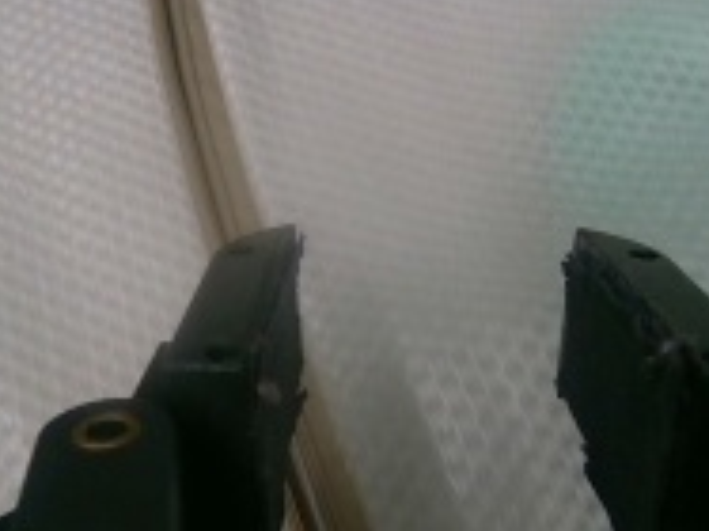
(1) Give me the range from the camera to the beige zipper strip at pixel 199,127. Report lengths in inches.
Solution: 6.7
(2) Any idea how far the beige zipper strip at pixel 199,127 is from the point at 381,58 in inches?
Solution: 1.6
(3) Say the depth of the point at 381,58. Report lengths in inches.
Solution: 6.9
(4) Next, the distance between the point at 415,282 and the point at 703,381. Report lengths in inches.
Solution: 3.4
